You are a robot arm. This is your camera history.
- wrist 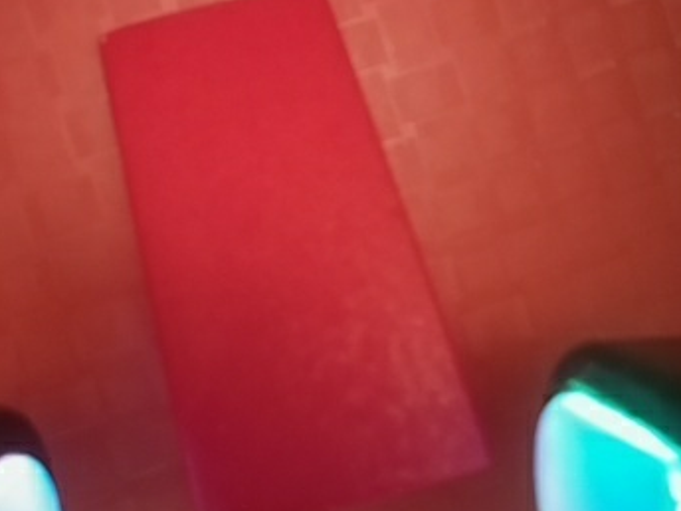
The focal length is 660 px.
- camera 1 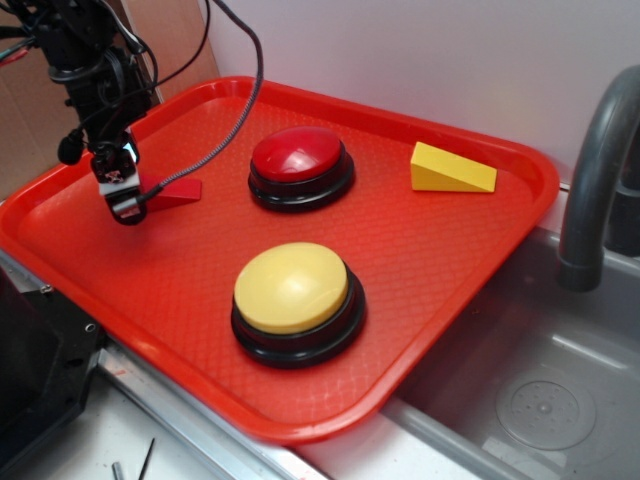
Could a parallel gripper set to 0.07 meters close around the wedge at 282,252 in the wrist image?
Yes

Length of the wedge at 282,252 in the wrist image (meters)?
around 0.058 meters

